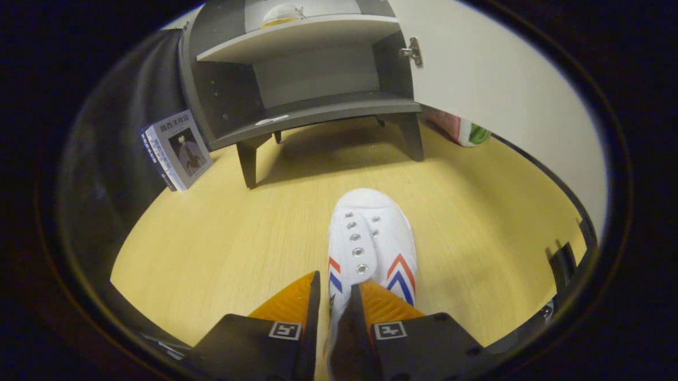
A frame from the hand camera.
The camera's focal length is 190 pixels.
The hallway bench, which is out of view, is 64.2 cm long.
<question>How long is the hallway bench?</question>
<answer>64.2 cm</answer>
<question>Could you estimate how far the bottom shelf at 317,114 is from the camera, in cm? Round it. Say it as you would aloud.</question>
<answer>twenty-four centimetres</answer>
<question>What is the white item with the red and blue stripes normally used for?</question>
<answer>Wearing on a foot</answer>
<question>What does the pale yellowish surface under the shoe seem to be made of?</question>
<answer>It looks like wood or a wood-effect laminate.</answer>
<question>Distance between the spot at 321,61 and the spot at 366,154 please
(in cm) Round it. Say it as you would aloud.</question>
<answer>thirty-four centimetres</answer>
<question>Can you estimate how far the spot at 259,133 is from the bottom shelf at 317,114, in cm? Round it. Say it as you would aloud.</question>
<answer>nine centimetres</answer>
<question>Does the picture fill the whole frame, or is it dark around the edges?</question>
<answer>Dark around the edges</answer>
